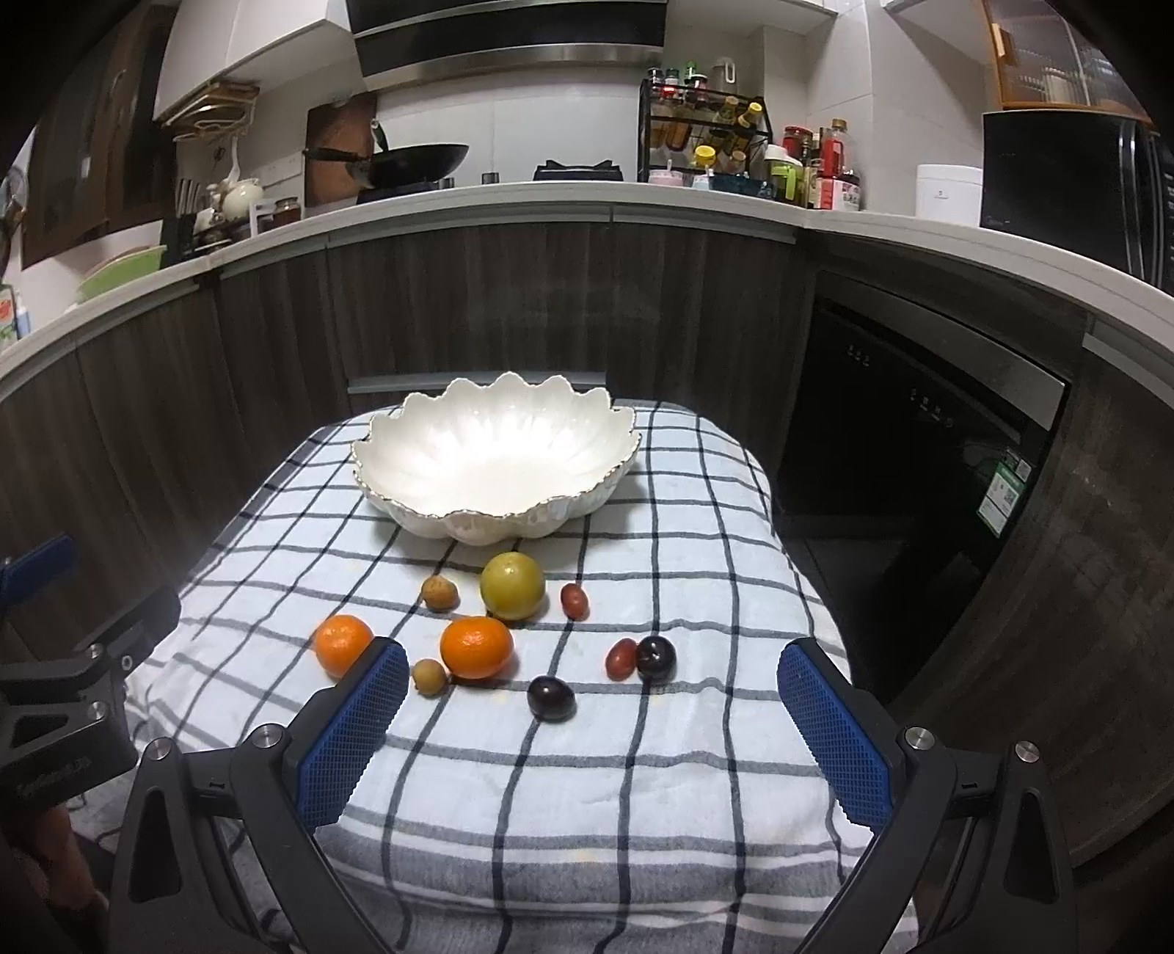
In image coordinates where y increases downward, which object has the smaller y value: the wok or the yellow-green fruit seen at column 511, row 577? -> the wok
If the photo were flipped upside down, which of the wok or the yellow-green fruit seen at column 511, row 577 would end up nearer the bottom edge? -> the wok
